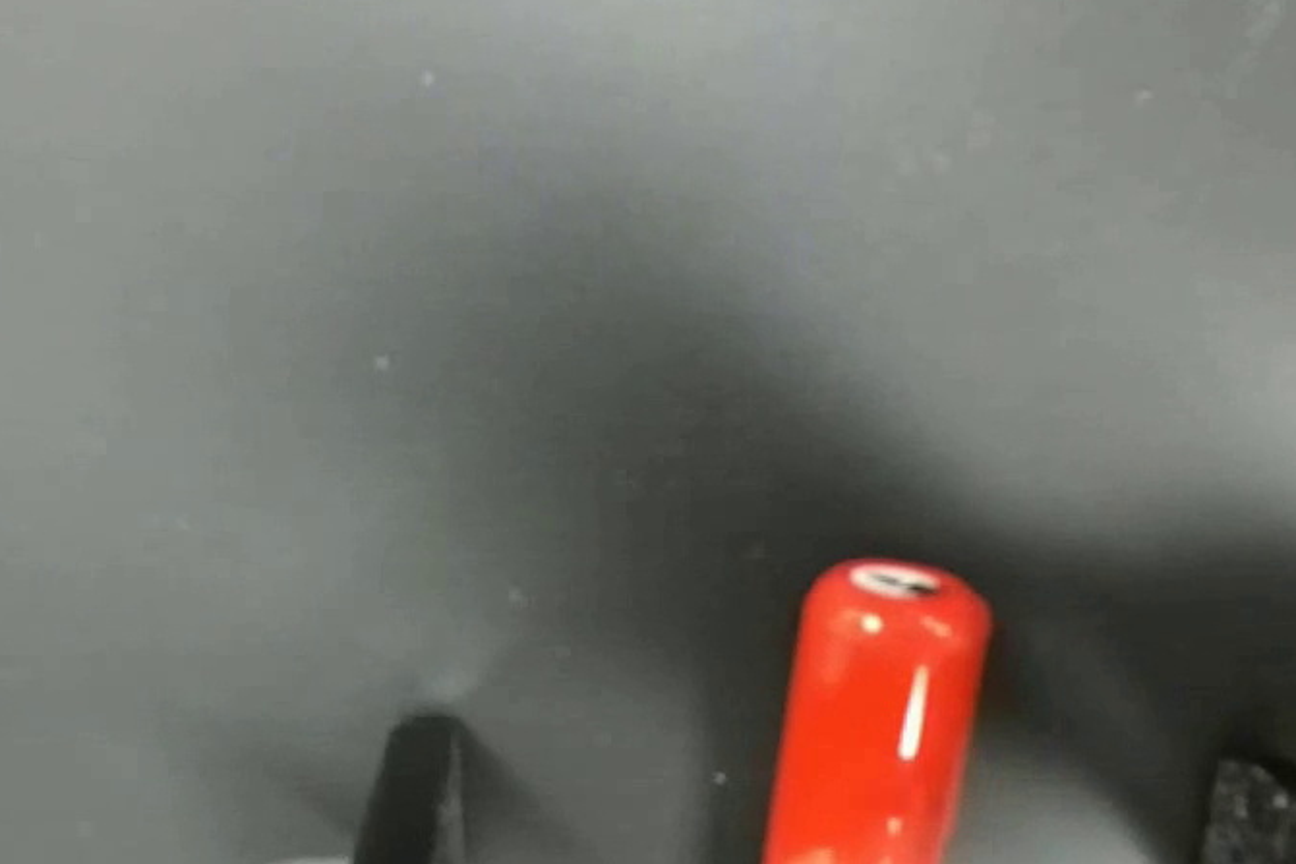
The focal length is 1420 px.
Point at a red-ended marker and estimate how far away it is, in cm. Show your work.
Location: (892, 640)
Edges: (768, 822), (941, 855)
Apparent size = sqrt((941 - 768)^2 + (855 - 822)^2) = 176 px
Actual size: about 1.8 cm
Depth = focal length * actual size / apparent size = 1420 * 1.8 / 176 = 14.5 cm
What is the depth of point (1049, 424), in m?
0.144
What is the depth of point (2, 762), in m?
0.168
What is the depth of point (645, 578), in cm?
15.4
